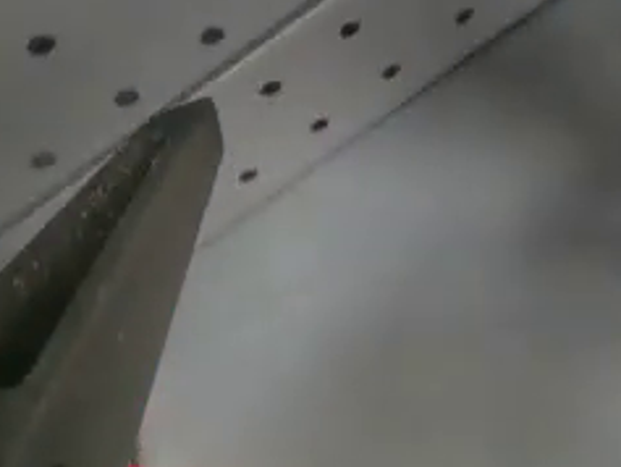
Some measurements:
distance from point (307, 35) to point (30, 282)?
Options: 0.173 metres | 0.079 metres | 0.117 metres | 0.053 metres
Answer:
0.117 metres
distance from point (567, 379) to point (45, 379)?
Options: 0.134 metres | 0.246 metres
Answer:
0.134 metres
distance from point (596, 87) to point (158, 35)?
Options: 0.043 metres | 0.068 metres | 0.106 metres | 0.166 metres
Answer:
0.106 metres
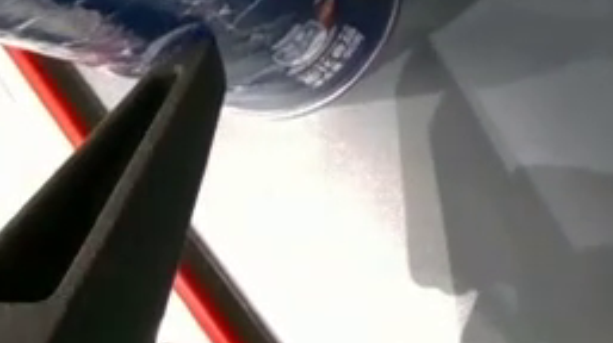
distance from point (463, 217) to point (604, 58)?
Options: 0.170 metres | 0.076 metres | 0.114 metres | 0.051 metres
Answer:
0.051 metres
distance from point (487, 313) to point (165, 167)?
Options: 0.654 metres | 0.187 metres | 0.350 metres | 0.100 metres
Answer:
0.100 metres
distance from point (571, 215) to point (163, 20)?
Options: 0.216 metres | 0.102 metres
Answer:
0.102 metres
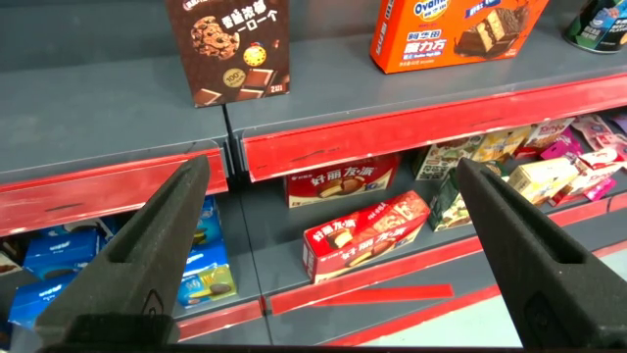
distance from point (205, 44) to point (346, 145)?
Options: 0.643 metres | 0.065 metres | 0.299 metres | 0.140 metres
Answer:
0.140 metres
distance from point (276, 154) to point (515, 258)?
Options: 0.382 metres | 0.203 metres
Answer:
0.203 metres
distance from point (332, 233) to point (238, 320)?
Options: 0.235 metres | 0.427 metres
Answer:
0.235 metres
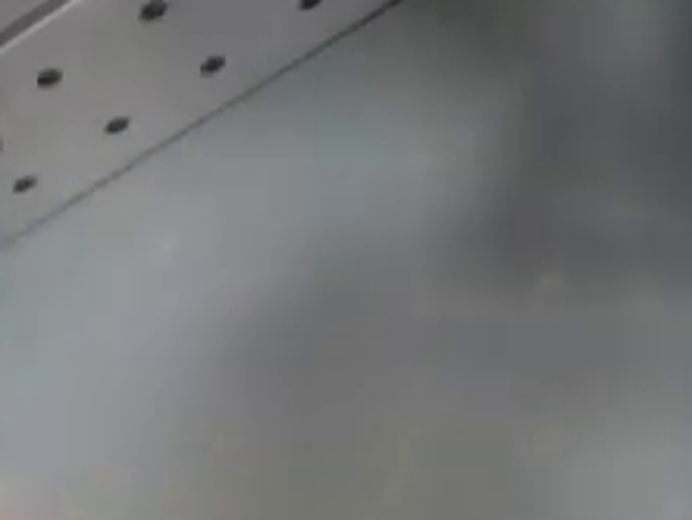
distance from point (48, 480) to point (186, 101)?
Options: 0.038 metres | 0.018 metres | 0.079 metres
Answer:
0.079 metres
distance from point (674, 390) to point (662, 436)?
Answer:
0.008 metres.
distance from point (339, 430) to point (605, 499)?
Options: 0.018 metres | 0.075 metres | 0.047 metres | 0.029 metres
Answer:
0.047 metres
